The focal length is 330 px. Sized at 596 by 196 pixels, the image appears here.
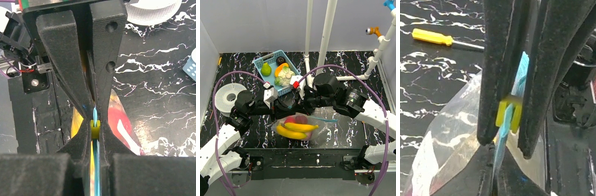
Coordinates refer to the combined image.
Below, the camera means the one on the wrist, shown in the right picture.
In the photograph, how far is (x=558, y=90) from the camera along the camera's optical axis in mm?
547

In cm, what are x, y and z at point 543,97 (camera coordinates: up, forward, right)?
(0.0, 10.1, 1.4)

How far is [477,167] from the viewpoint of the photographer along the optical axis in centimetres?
10.9

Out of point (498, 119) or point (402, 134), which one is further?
point (402, 134)

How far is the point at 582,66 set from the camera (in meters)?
0.51

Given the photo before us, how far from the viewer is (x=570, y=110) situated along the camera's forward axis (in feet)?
1.72

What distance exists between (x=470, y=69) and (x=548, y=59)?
467mm

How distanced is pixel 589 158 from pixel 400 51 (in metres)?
0.35

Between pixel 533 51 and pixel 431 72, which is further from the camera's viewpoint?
pixel 431 72

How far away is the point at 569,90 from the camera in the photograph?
0.55m

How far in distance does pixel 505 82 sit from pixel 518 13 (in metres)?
0.02

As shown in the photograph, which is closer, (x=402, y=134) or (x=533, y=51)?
(x=533, y=51)

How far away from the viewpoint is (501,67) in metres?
0.10

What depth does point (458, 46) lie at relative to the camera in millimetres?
588

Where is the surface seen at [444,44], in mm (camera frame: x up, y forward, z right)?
(95, 585, -95)

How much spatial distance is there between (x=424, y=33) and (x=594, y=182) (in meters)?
0.37

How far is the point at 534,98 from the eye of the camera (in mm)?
101

